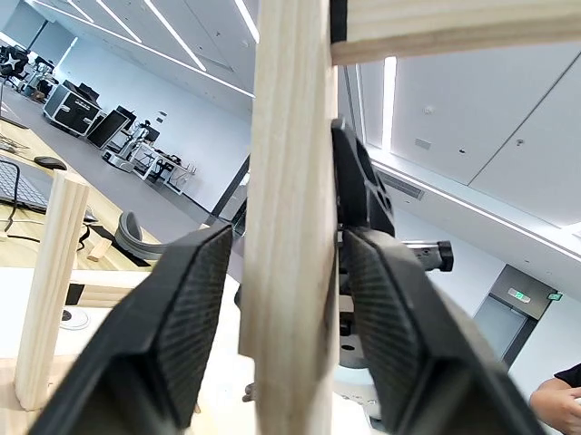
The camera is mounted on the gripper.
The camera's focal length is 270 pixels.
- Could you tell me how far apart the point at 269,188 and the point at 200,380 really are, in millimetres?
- 55 mm
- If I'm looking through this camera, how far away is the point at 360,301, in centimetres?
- 8.0 cm
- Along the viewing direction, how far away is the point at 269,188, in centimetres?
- 8.2 cm
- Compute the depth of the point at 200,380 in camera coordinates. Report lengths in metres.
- 0.071 m
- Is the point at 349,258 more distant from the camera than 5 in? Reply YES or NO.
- NO
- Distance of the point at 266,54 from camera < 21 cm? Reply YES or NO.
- YES
